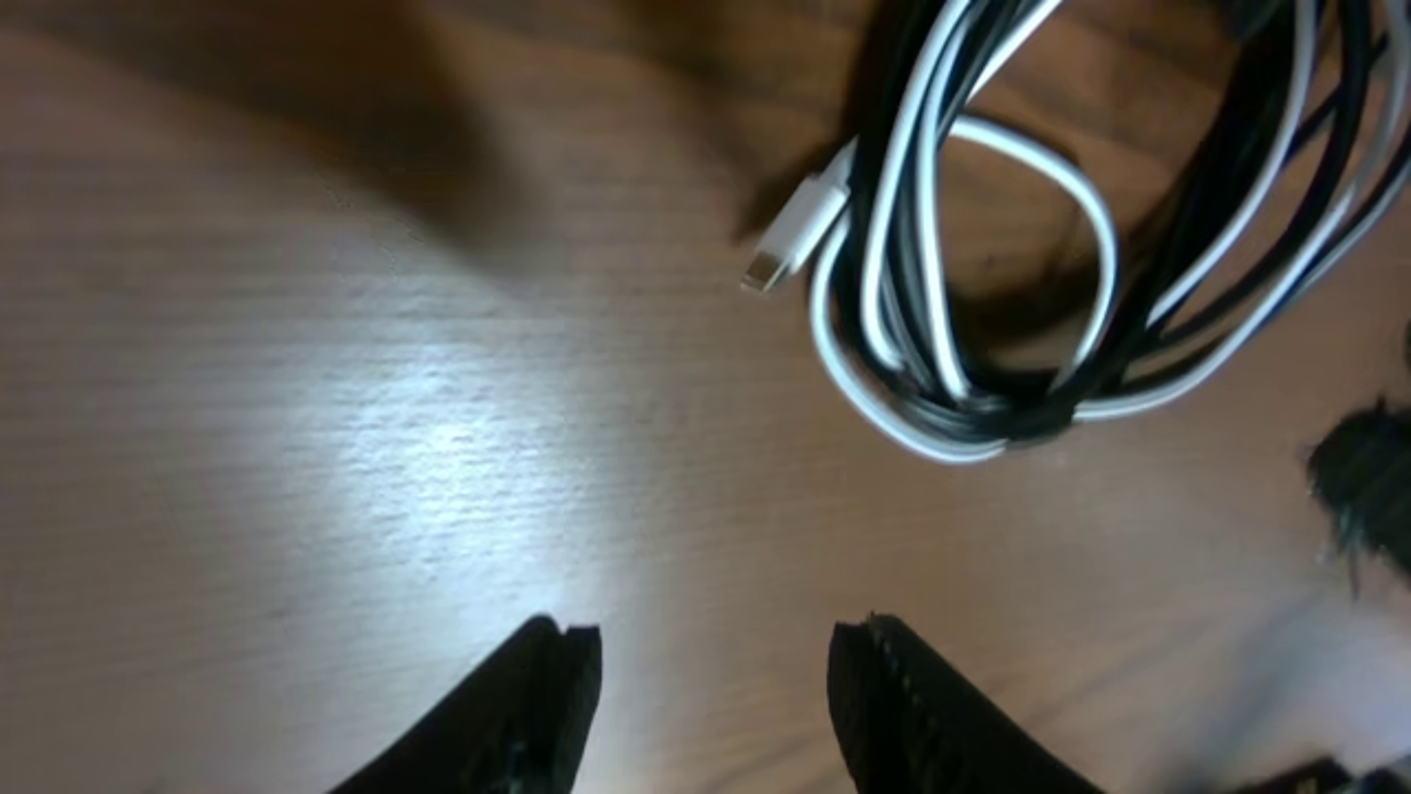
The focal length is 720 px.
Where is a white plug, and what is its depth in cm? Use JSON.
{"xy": [788, 232], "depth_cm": 13.4}
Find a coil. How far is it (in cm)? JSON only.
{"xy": [968, 309], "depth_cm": 16.8}
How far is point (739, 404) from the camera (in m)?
0.158
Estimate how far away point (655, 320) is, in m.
0.140
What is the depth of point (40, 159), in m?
0.094
